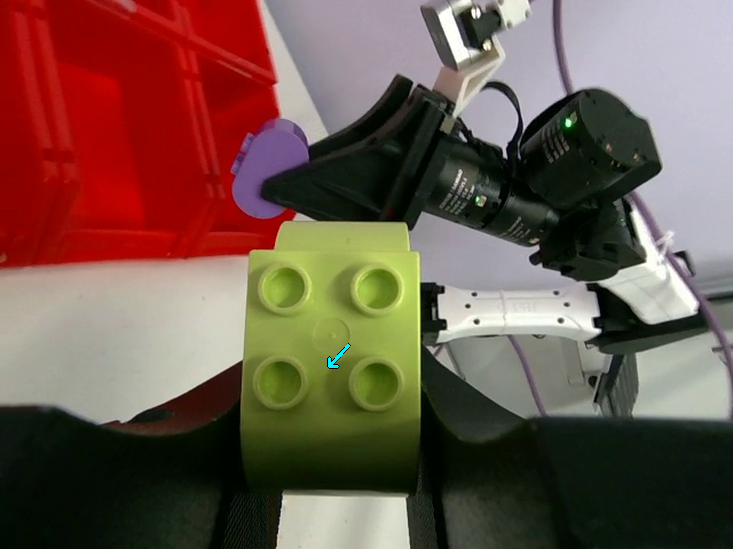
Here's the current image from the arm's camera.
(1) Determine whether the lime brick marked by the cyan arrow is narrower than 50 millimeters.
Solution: yes
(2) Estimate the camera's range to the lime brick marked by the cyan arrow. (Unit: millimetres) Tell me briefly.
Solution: It's roughly 84 millimeters from the lens.
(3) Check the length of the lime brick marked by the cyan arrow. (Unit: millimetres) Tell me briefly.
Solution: I'd say 57 millimeters.
